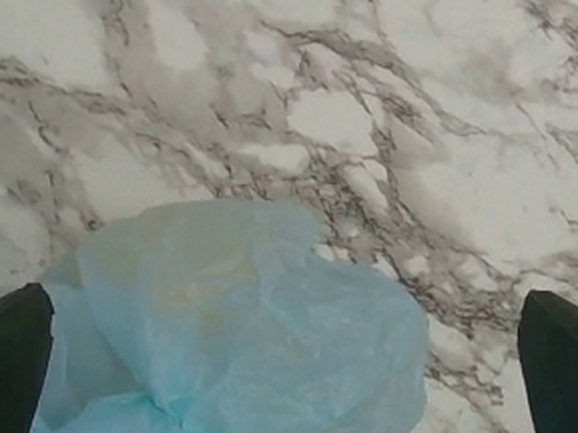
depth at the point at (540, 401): 141 mm.
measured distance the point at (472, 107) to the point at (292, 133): 130 mm.
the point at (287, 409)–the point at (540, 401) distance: 113 mm.
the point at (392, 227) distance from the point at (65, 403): 253 mm.
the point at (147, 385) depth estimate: 242 mm.
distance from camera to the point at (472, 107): 505 mm.
